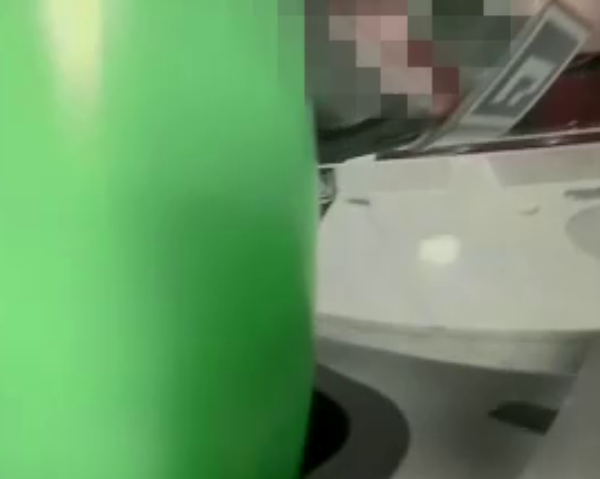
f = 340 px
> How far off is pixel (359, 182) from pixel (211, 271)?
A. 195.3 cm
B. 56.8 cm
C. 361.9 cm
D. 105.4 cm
D.
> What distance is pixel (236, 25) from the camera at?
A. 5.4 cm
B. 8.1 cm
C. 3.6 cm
C.
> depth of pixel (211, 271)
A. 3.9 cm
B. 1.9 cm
A.
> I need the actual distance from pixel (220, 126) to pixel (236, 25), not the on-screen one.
1.3 cm
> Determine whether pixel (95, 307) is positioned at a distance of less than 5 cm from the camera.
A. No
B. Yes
B.
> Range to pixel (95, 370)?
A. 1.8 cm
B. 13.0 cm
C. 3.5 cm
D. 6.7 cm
C.
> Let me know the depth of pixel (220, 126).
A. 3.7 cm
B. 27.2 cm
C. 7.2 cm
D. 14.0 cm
A.
